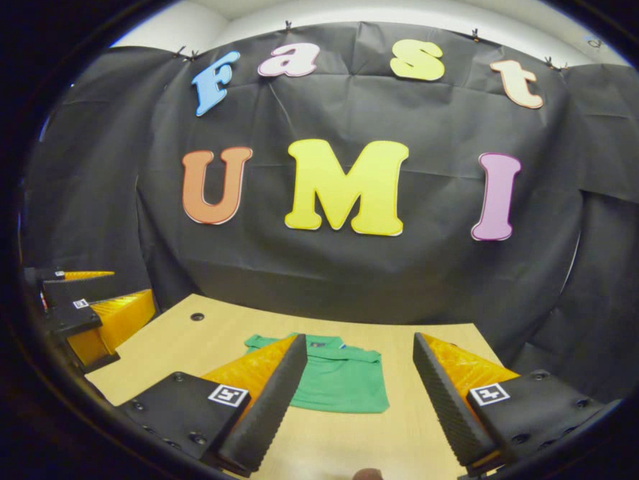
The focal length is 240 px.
Please tell me whether the spot at pixel 230,164 or the spot at pixel 433,234 is farther from the camera.
the spot at pixel 230,164
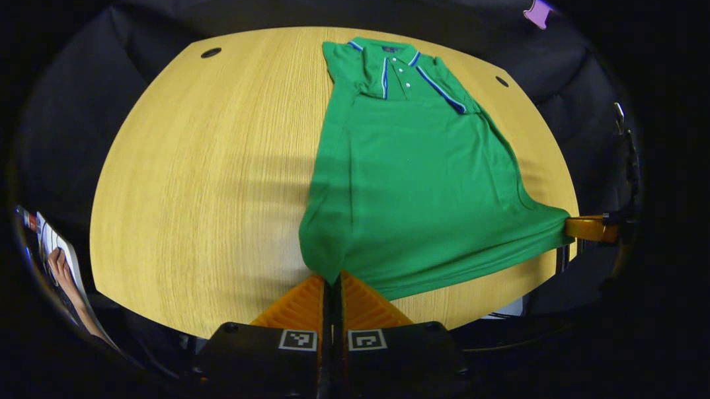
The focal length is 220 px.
Please tell me whether the spot at pixel 340,86 or the spot at pixel 154,199 is farther from the camera.
the spot at pixel 340,86
